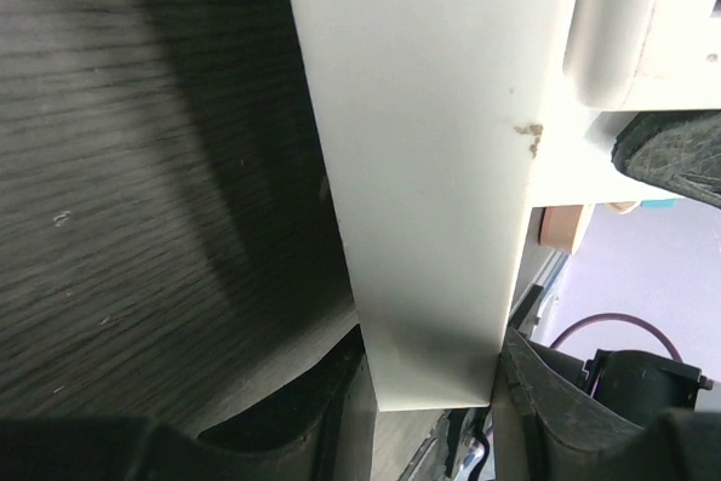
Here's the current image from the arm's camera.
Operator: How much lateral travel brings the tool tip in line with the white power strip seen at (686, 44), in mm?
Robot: Right by 34 mm.
